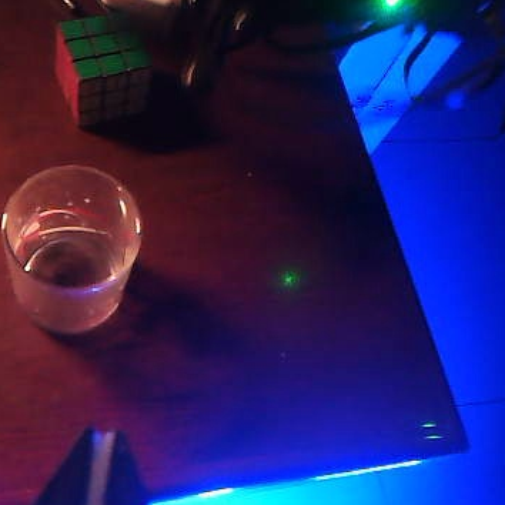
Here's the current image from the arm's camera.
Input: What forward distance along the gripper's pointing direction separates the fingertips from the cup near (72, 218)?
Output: 30.6 centimeters
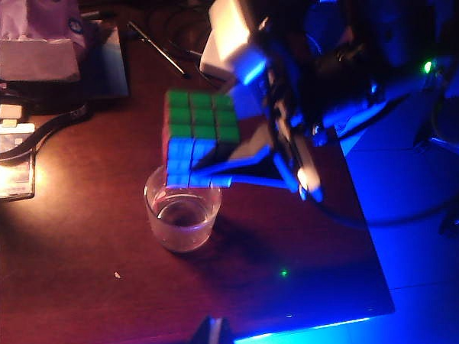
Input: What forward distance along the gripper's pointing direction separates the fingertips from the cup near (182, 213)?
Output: 30.3 centimeters
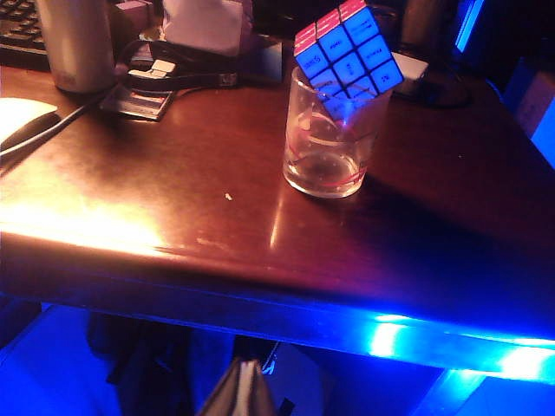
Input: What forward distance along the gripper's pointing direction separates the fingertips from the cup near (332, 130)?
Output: 22.7 centimeters
